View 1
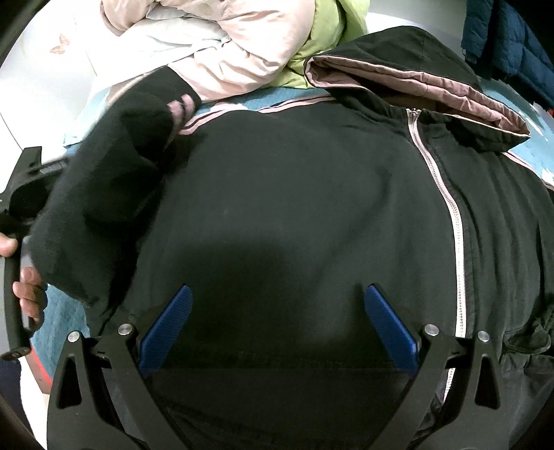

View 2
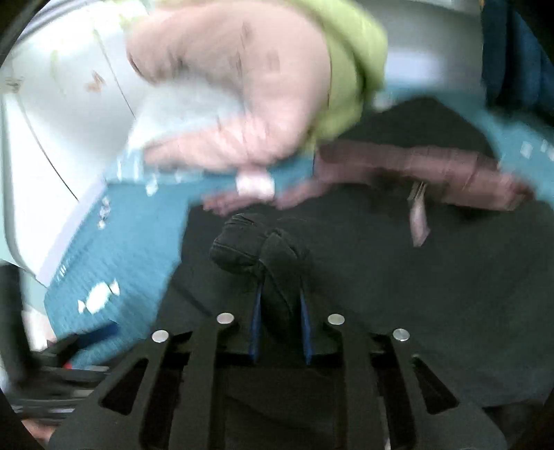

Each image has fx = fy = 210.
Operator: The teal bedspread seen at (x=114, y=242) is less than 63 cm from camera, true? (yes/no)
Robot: Yes
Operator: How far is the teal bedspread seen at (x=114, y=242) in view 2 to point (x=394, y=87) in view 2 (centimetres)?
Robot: 111.2 cm
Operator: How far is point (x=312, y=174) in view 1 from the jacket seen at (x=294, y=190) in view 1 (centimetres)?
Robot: 2.4 cm
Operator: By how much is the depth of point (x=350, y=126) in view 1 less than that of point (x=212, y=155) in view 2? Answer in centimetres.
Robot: 24.6 cm
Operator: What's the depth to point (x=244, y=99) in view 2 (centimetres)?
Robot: 39.2 cm
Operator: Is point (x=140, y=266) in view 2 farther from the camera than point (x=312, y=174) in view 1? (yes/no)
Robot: Yes
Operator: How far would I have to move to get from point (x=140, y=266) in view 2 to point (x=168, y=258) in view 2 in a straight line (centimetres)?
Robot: 8.1 cm
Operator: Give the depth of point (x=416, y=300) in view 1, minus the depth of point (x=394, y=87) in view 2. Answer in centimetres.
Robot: -52.2 cm
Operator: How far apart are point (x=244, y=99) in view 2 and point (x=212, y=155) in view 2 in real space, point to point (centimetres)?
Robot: 15.0 cm
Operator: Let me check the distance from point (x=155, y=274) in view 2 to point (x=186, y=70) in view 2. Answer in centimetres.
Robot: 46.1 cm
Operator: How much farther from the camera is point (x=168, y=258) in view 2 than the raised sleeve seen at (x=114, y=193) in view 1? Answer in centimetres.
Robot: 24.5 cm
